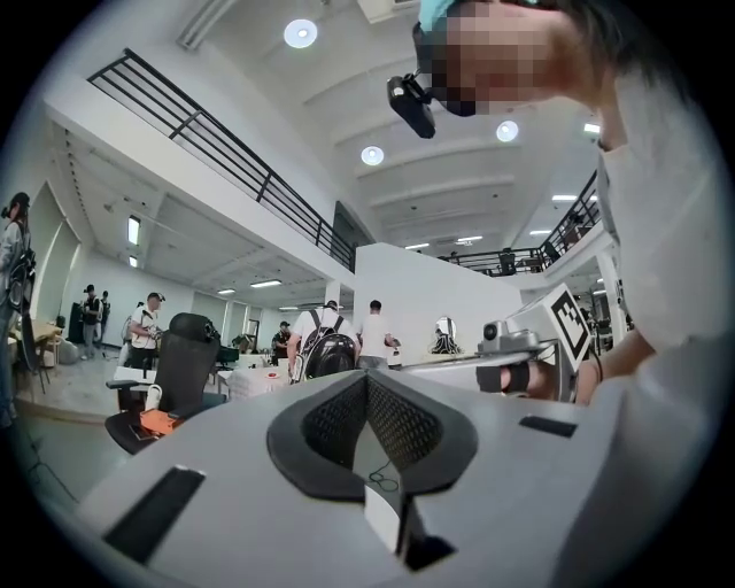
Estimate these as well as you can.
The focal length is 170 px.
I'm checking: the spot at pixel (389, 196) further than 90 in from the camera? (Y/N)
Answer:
Y
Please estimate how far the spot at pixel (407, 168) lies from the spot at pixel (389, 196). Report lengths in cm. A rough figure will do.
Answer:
123 cm
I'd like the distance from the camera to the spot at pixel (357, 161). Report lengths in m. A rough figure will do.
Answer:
4.35 m
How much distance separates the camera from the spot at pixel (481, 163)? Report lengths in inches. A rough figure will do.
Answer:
154 in
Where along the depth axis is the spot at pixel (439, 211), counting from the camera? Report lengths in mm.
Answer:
5998 mm
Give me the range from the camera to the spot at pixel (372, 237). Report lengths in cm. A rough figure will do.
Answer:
638 cm
